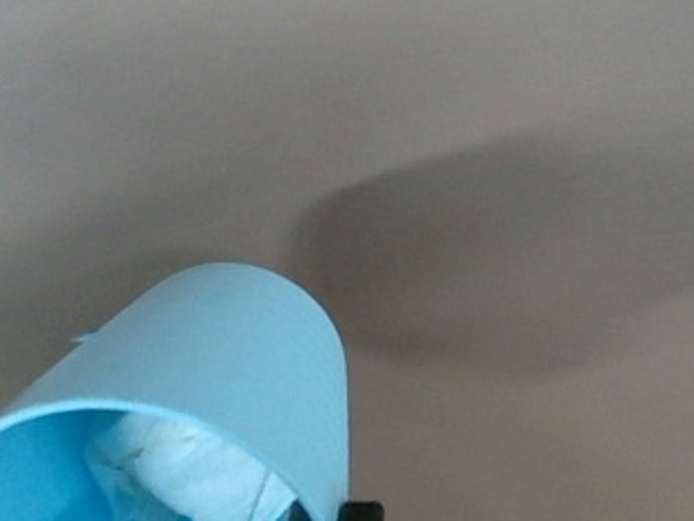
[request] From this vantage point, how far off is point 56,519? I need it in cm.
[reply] Approx. 19.3 cm
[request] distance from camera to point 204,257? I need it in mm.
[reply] Approx. 265 mm
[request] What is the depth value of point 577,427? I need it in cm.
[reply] Approx. 28.3 cm
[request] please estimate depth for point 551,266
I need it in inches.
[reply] Approx. 10.3 in
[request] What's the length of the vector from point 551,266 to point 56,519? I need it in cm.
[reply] Approx. 15.4 cm
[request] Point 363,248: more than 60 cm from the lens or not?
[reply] No
